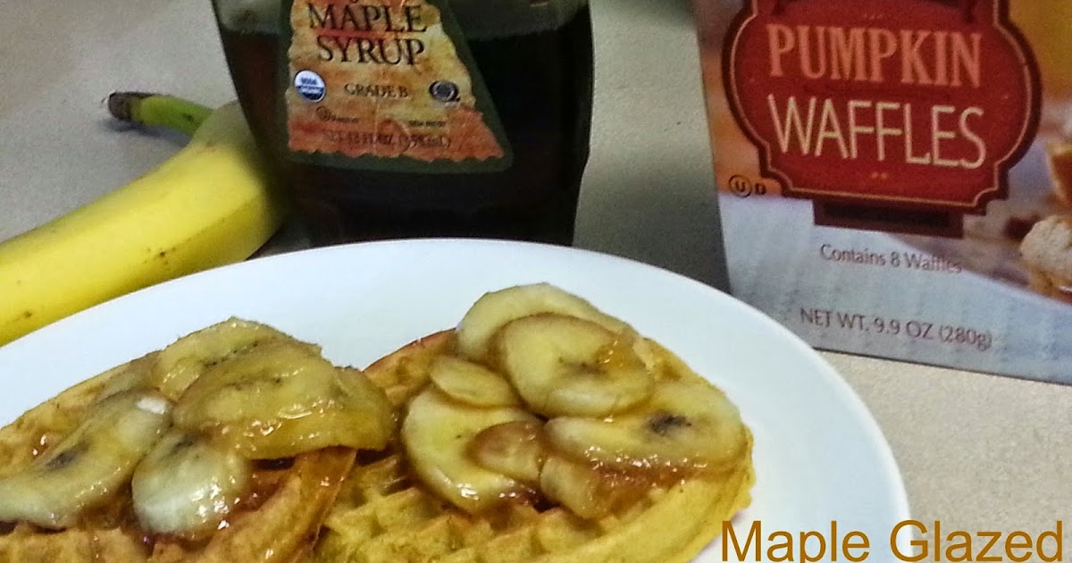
<question>Judging by the image, how wide do you think the banana stem is?</question>
<answer>1.1 centimeters</answer>
<question>How long would the banana slice @ 284,404 be if I held it up to a ruler?</question>
<answer>4.3 centimeters</answer>
<question>Tell me which of the banana stem and the banana slice @ 284,404 is more distant from the lens.</question>
<answer>The banana stem</answer>
